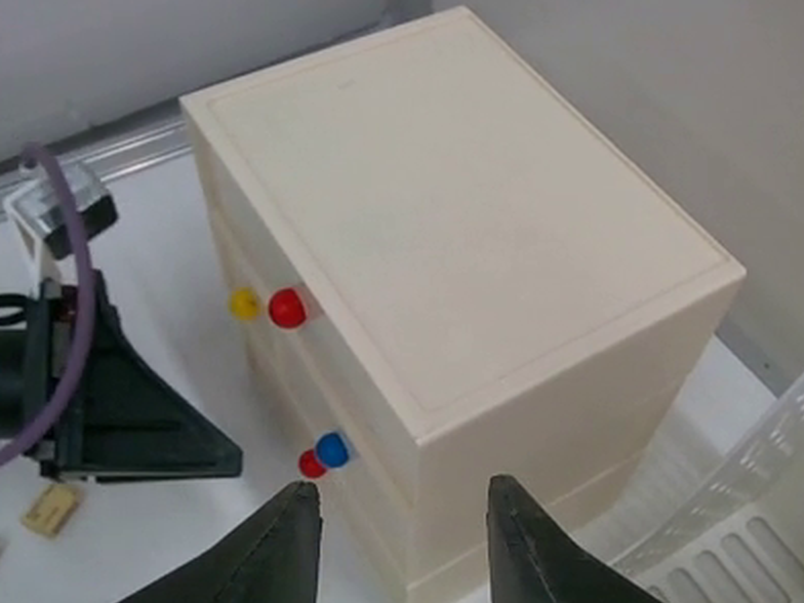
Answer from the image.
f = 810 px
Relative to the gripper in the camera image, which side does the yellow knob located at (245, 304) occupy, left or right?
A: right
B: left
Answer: B
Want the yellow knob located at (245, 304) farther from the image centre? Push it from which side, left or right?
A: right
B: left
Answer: A
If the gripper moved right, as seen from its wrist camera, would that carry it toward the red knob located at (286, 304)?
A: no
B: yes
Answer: A
